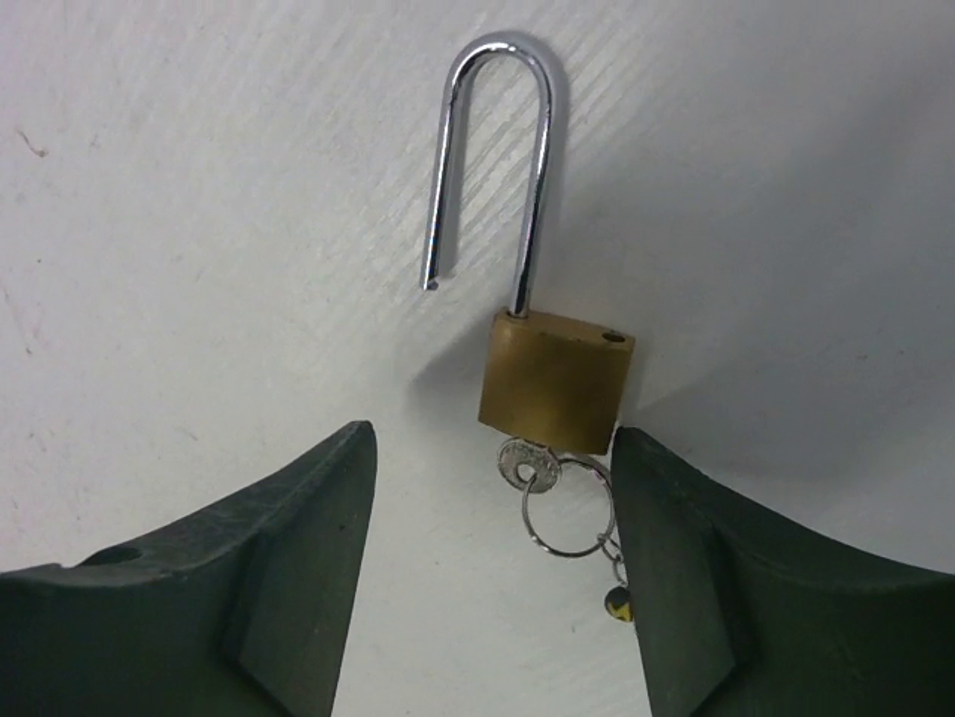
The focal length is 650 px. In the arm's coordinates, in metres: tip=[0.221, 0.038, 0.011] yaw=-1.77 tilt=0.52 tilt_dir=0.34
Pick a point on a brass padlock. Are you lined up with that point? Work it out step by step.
Brass padlock: pixel (555, 372)
Spot straight below the gripper: (492, 436)
Error right in the picture ~ 0.014 m
Error up in the picture ~ 0.019 m
Picture right, in the arm's axes = (cos(yaw), sin(yaw)) = (cos(-1.77), sin(-1.77)) = (-0.198, -0.980)
Picture up, in the arm's axes = (-sin(yaw), cos(yaw)) = (0.980, -0.198)
Move = error right * picture right + error up * picture up = 0.014 * (-0.198, -0.980) + 0.019 * (0.980, -0.198) = (0.016, -0.017) m
Target = tip + move = (0.221, 0.038) + (0.016, -0.017) = (0.237, 0.021) m
Length of the move = sqrt(0.016**2 + (-0.017)**2) = 0.023 m
Lined up (within 0.02 m)? 0.023 >= 0.02, so no
